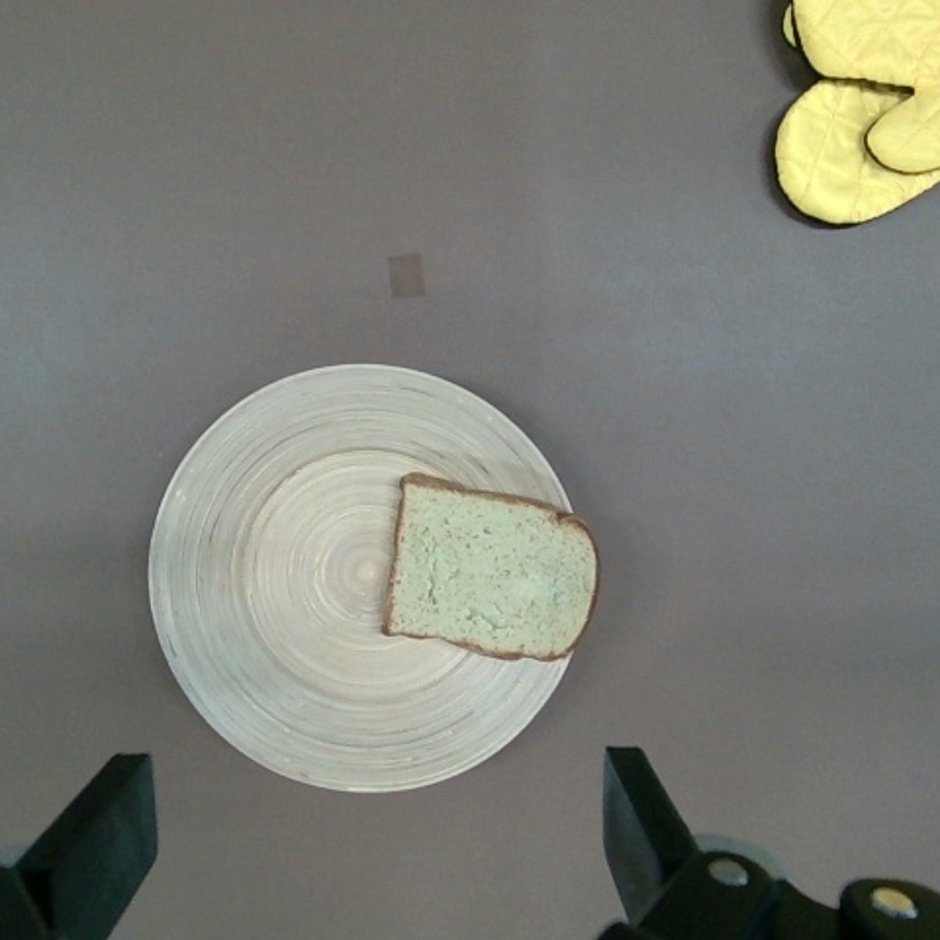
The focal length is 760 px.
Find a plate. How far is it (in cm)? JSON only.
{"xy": [275, 523], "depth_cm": 54.7}
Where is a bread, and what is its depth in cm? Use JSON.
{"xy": [492, 568], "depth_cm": 51.3}
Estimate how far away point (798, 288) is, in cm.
53.7
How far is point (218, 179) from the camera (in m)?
0.535
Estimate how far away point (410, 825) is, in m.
0.578
